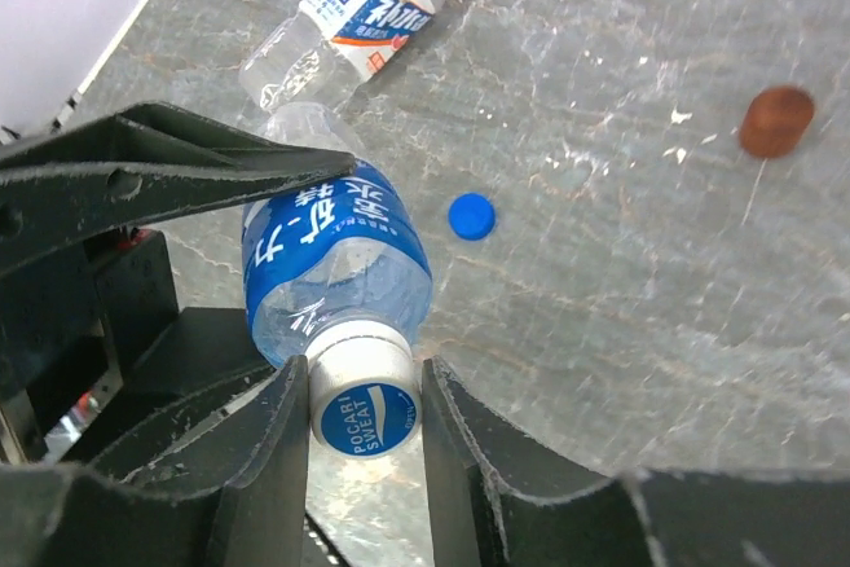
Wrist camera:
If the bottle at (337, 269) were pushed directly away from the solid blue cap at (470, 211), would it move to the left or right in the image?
left
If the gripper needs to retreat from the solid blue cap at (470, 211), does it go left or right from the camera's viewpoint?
left
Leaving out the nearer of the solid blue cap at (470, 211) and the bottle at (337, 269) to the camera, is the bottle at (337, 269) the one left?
no
